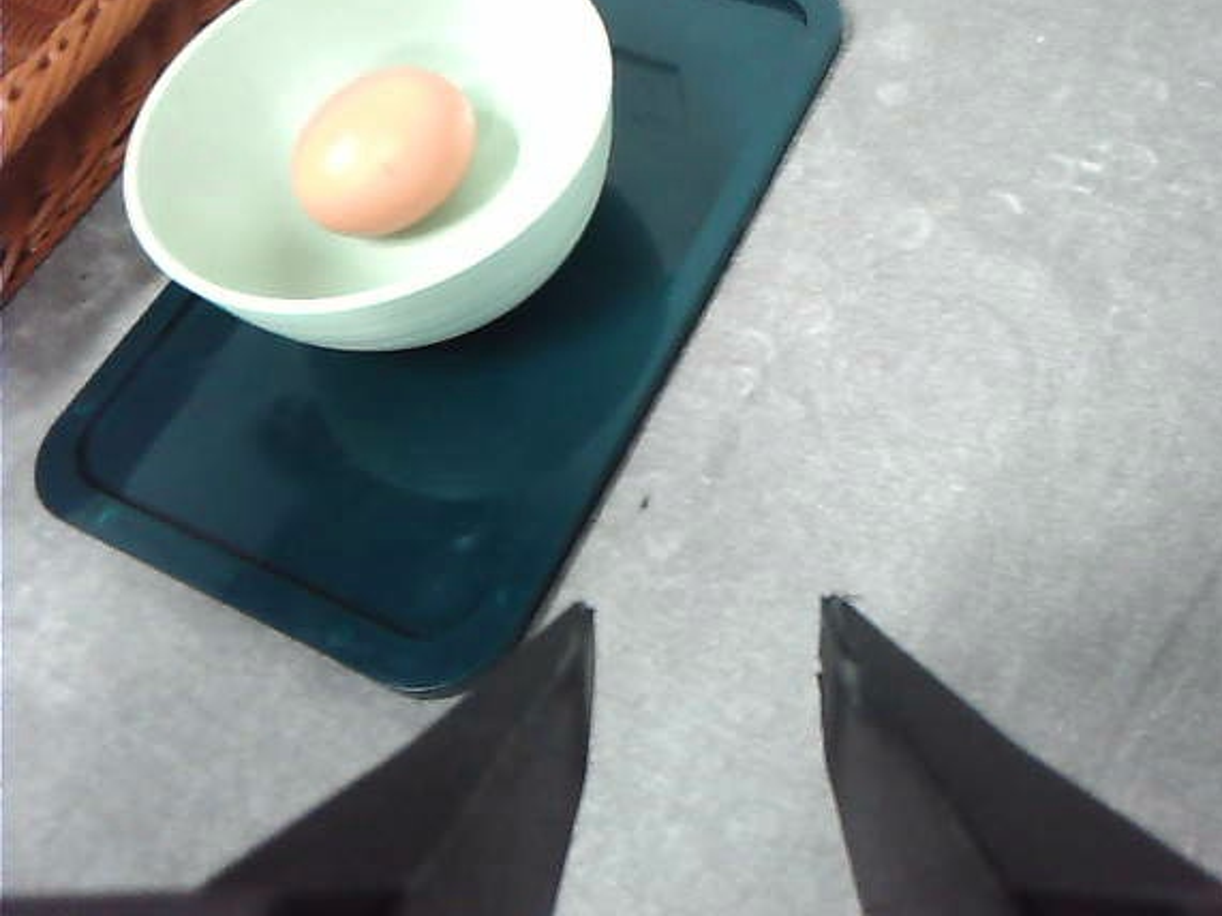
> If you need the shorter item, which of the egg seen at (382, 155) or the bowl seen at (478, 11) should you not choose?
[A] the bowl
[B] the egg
[A]
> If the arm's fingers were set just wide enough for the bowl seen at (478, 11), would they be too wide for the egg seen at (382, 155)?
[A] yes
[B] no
[A]
